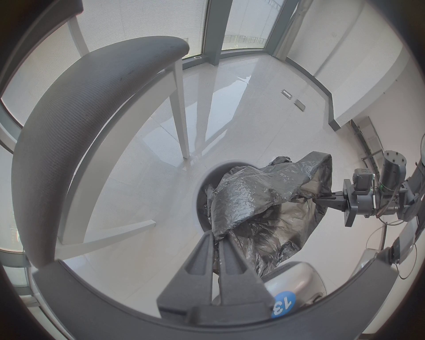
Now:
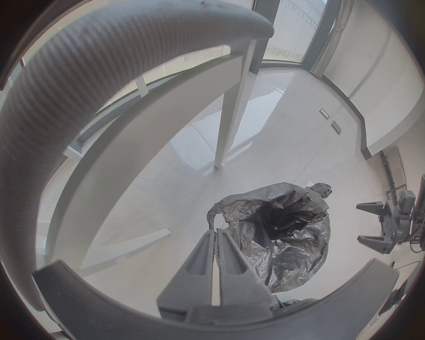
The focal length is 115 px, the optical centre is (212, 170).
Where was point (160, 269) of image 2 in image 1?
[154, 257]
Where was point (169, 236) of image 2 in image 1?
[155, 226]
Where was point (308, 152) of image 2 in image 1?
[271, 132]
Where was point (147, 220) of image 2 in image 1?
[134, 216]
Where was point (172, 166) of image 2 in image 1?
[147, 165]
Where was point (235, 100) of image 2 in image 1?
[179, 103]
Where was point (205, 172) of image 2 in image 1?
[176, 164]
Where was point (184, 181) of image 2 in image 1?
[159, 175]
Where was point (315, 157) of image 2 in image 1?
[279, 136]
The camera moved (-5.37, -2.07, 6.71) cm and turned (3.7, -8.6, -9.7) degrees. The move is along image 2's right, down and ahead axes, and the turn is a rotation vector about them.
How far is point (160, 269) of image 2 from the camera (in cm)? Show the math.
In image 1: (154, 257)
Lens distortion: too large to triangulate
Depth by eye ≈ 32.1 cm
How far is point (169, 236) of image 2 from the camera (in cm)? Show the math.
In image 1: (155, 226)
Lens distortion: too large to triangulate
Depth by eye ≈ 37.2 cm
